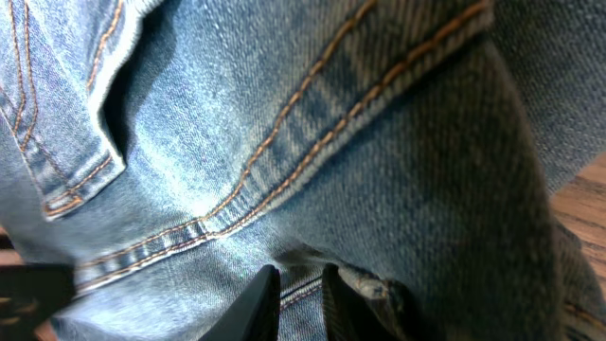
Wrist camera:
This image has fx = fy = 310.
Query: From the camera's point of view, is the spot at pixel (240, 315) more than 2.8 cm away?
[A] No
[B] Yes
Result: B
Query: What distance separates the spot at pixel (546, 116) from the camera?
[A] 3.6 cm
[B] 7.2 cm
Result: B
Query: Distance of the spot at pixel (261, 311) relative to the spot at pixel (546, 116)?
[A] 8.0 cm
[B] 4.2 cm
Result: A
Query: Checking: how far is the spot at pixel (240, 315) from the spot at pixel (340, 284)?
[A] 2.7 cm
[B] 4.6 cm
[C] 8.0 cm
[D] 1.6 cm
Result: A
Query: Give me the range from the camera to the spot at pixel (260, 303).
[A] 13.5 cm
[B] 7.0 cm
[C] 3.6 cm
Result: B
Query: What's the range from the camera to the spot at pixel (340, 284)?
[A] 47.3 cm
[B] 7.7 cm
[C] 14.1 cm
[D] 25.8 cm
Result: B
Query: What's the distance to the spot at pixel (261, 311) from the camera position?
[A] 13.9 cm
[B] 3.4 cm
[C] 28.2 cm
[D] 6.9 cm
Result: D
